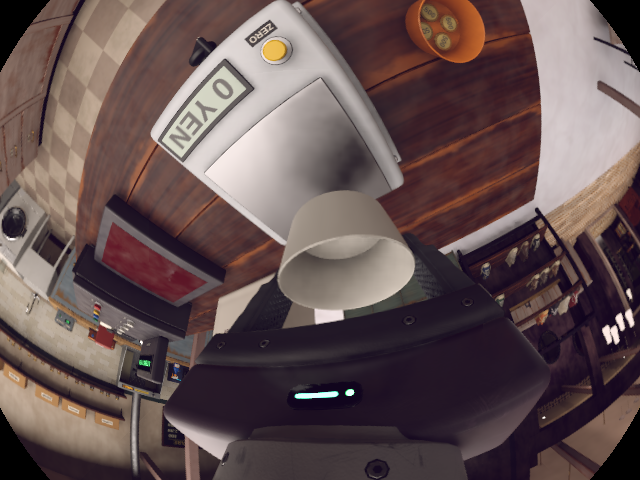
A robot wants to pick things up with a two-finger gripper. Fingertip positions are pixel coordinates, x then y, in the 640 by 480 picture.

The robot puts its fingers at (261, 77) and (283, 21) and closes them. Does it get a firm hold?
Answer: Yes

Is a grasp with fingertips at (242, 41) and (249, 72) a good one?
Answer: No

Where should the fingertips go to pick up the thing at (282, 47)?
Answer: [[269, 72], [283, 28]]

